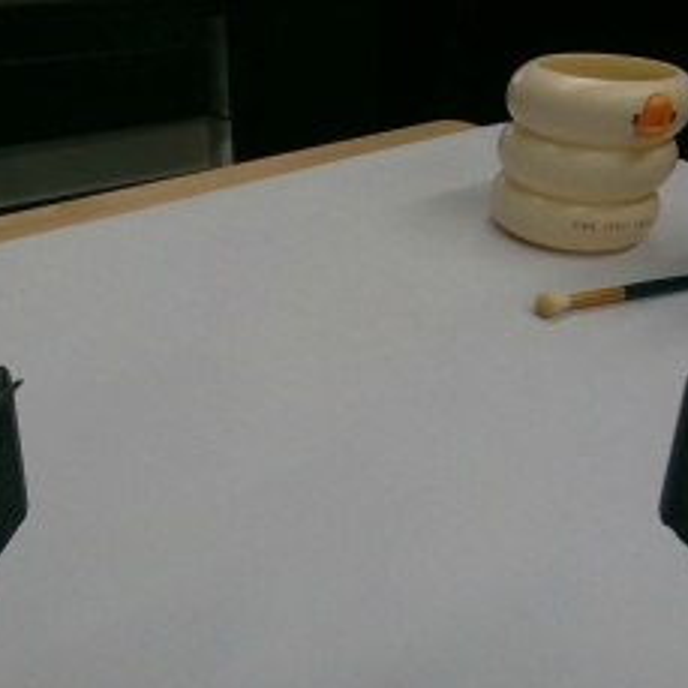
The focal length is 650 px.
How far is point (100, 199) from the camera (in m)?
0.53
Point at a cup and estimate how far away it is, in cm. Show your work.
Position in the image: (593, 148)
Edge pixels: (499, 140), (675, 165)
Apparent size = √((675 − 499)² + (165 − 140)²) = 178 px
Physical size ≈ 9.8 cm
Distance = focal length × physical size ÷ apparent size = 650 × 9.8 ÷ 178 = 35.8 cm
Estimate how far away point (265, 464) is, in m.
0.25
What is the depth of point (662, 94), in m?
0.34
